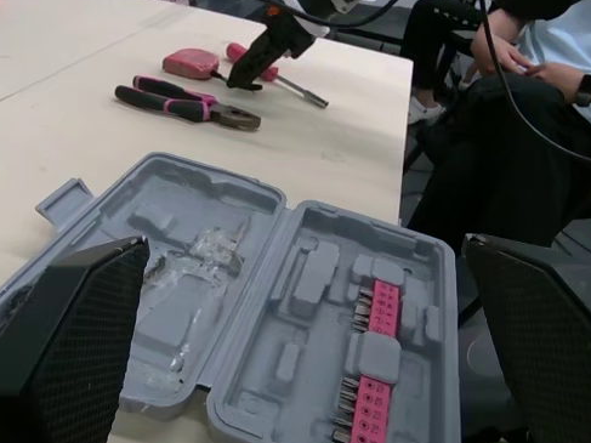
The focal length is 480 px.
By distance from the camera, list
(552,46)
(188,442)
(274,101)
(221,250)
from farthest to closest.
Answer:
1. (552,46)
2. (274,101)
3. (221,250)
4. (188,442)

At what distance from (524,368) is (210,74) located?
553 millimetres

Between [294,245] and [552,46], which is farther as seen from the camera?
[552,46]

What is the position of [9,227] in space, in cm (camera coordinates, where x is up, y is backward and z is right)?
(-0.4, -31.4, -19.5)

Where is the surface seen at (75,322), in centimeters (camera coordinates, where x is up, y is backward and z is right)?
(-1.4, -6.6, -3.1)

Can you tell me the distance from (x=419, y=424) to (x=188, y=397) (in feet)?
0.390

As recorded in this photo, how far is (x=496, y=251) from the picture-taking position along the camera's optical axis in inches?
3.67

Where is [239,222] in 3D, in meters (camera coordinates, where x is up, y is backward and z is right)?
(-0.001, -0.353, -0.042)

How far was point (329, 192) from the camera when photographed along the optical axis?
1.403ft

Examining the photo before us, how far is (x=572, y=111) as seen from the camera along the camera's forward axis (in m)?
1.003

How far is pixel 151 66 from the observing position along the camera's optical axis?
0.577m

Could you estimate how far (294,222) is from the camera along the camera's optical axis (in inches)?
13.62

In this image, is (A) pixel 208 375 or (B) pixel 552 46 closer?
(A) pixel 208 375

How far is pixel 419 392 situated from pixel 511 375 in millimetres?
193

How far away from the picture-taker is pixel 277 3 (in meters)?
0.486

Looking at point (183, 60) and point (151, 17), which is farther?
point (151, 17)

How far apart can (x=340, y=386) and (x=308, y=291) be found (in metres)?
0.061

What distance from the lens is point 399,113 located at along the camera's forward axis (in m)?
0.601

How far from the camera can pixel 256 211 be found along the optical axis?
1.176 ft

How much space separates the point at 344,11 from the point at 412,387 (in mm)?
387

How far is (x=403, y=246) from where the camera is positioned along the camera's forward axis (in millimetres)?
358

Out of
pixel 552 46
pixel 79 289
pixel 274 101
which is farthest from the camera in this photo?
pixel 552 46

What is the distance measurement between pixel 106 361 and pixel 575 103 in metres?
1.156
